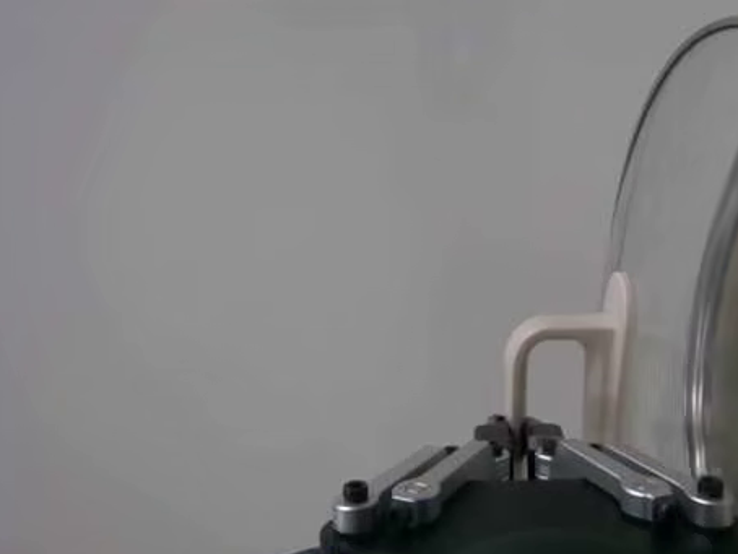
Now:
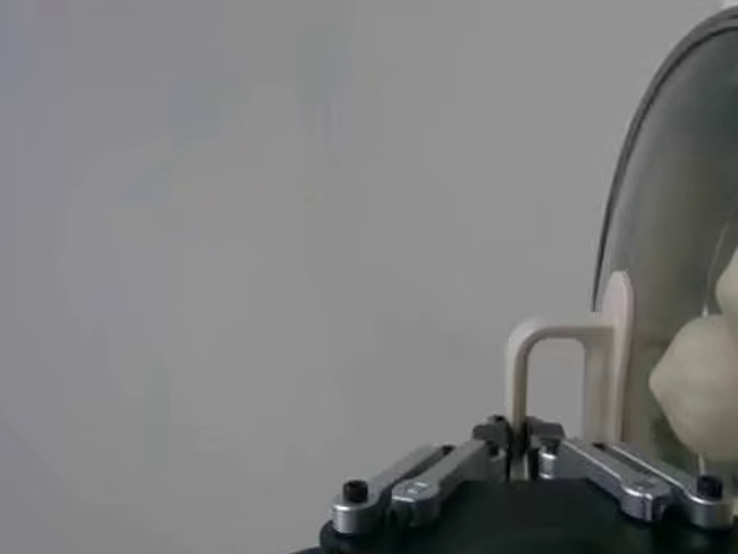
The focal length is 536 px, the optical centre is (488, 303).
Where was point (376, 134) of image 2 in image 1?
[493, 67]
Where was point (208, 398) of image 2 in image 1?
[288, 302]
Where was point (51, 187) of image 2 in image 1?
[178, 78]
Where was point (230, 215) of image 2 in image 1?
[340, 126]
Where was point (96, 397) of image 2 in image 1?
[183, 286]
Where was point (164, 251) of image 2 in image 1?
[273, 153]
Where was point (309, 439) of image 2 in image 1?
[378, 356]
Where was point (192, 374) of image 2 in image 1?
[277, 276]
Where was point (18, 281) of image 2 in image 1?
[132, 164]
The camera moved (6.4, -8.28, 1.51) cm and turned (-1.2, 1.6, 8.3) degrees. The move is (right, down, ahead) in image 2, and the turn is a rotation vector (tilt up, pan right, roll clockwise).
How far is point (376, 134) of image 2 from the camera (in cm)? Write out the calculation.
In image 1: (493, 67)
Lens distortion: small
With the camera's turn undone = (493, 67) rotated by (1.2, -1.6, -8.3) degrees = (443, 56)
Shift in y = 56 - 134 = -78 px
Pixels from centre = 56 - 303 = -247 px
Depth = (focal length * move down - pixels from centre * move ahead) / shift = (536 * (-8.28) - (-247) * 1.51) / (-78) = (-4438.08 - (-372.97)) / (-78) = -4065.11 / (-78) = 52.1 cm
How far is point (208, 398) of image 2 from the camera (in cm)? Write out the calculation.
In image 1: (288, 302)
Lens distortion: small
With the camera's turn undone = (288, 302) rotated by (1.2, -1.6, -8.3) degrees = (272, 321)
Shift in y = 321 - 398 = -77 px
Pixels from centre = 321 - 303 = 18 px
Depth = (focal length * move down - pixels from centre * move ahead) / shift = (536 * (-8.28) - 18 * 1.51) / (-77) = (-4438.08 - 27.18) / (-77) = -4465.26 / (-77) = 58.0 cm
